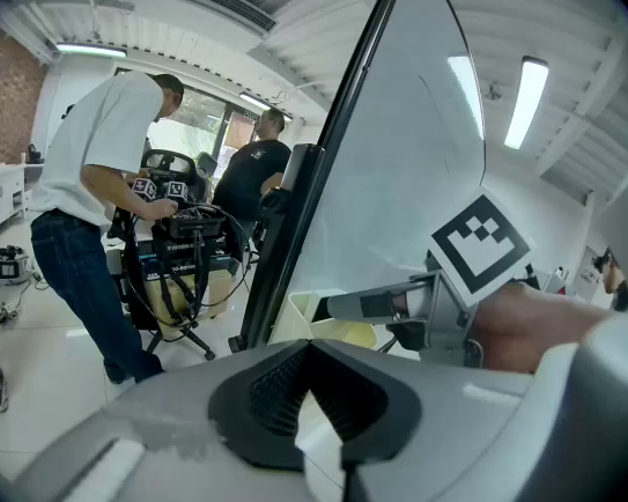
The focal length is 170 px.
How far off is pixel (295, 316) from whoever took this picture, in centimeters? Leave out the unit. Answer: 21.7
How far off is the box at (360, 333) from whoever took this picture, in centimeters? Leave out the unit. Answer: 25.2
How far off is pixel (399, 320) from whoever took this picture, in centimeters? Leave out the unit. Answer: 13.0
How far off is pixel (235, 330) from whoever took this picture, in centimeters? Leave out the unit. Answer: 126.5
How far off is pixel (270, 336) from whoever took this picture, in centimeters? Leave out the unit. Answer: 24.7
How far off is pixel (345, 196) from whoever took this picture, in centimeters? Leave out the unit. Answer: 21.3
